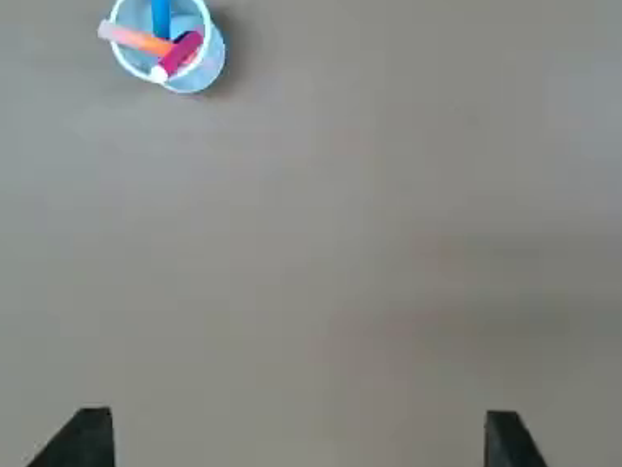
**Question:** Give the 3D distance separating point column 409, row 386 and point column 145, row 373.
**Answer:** 28.0 cm.

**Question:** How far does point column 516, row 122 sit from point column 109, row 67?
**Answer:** 42.1 cm.

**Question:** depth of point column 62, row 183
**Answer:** 66.3 cm.

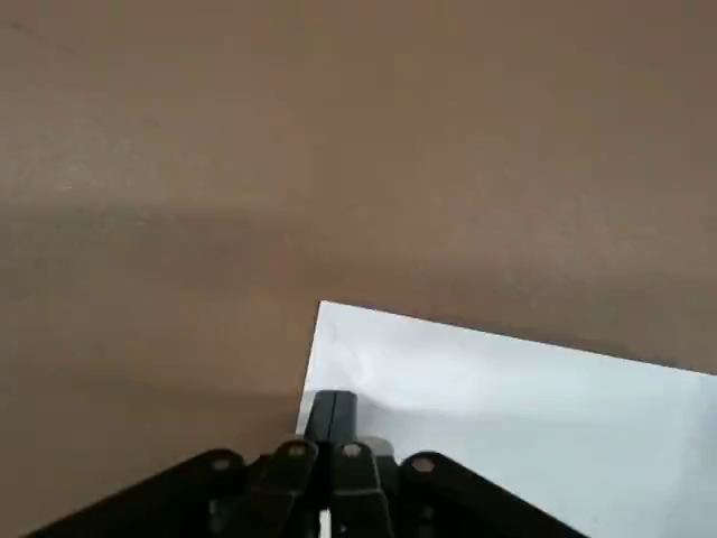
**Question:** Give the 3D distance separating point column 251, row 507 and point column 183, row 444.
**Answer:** 8.8 cm.

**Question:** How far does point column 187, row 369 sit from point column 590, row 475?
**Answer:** 15.5 cm.

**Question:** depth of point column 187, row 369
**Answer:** 15.3 cm.

